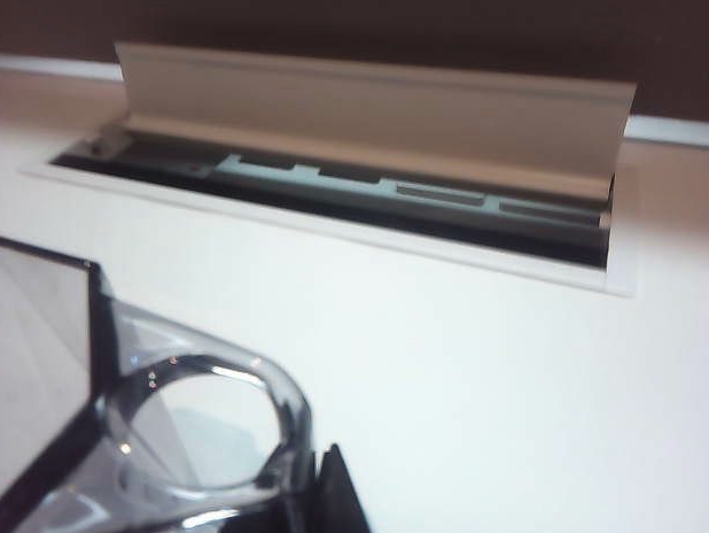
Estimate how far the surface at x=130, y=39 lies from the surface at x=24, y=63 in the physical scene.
17.4cm
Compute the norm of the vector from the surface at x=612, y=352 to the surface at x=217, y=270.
18.9cm
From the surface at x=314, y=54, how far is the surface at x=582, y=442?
31.1cm
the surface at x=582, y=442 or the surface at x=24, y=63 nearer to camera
the surface at x=582, y=442
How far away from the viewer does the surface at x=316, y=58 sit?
38.1cm
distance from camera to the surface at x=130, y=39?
44.0cm
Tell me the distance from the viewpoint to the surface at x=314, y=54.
38.0cm
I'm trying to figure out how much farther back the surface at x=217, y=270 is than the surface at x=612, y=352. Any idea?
6.0cm
